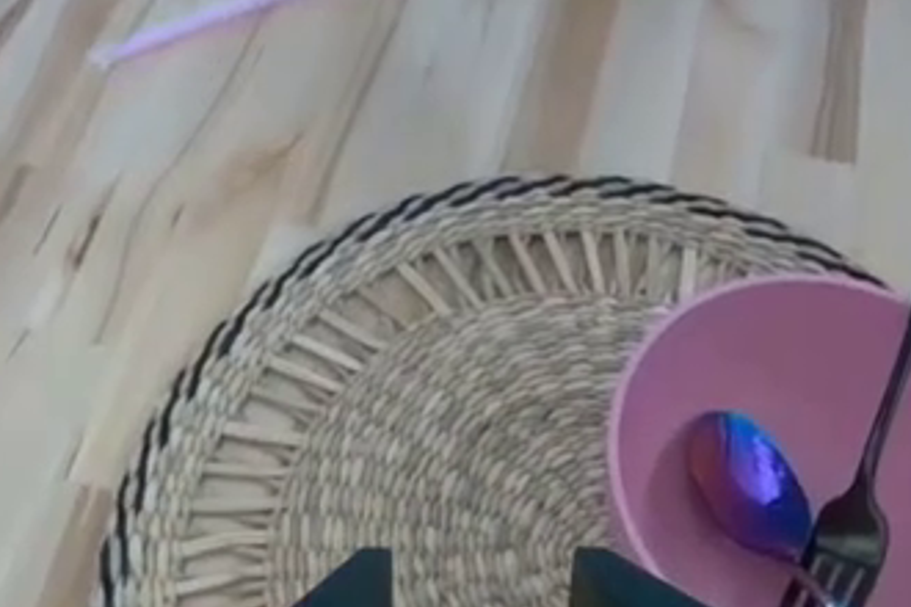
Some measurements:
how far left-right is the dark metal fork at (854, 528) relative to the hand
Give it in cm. Just about 14.5 centimetres to the right.
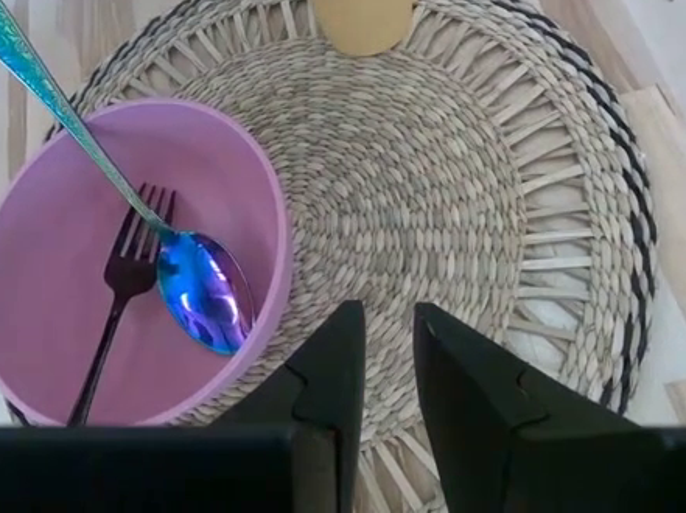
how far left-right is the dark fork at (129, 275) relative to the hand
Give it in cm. Just about 11.8 centimetres to the left.
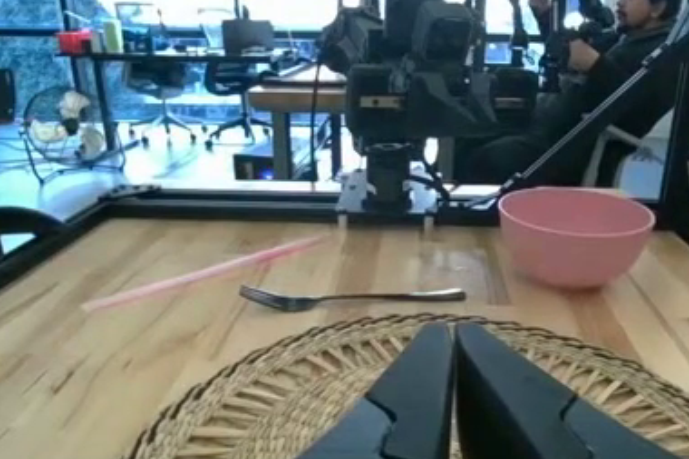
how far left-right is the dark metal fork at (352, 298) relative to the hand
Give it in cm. Just about 5.7 centimetres to the left.
